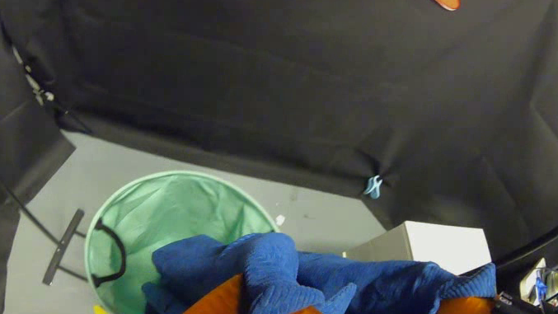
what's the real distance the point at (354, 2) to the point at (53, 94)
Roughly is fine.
about 108 centimetres
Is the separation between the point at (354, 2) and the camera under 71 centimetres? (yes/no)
yes
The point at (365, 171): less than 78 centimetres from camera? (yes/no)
no
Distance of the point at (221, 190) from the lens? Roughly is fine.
about 57 centimetres
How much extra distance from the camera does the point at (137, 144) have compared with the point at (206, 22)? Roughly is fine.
about 43 centimetres
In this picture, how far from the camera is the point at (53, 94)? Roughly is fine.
about 72 centimetres
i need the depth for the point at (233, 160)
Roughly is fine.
about 110 centimetres
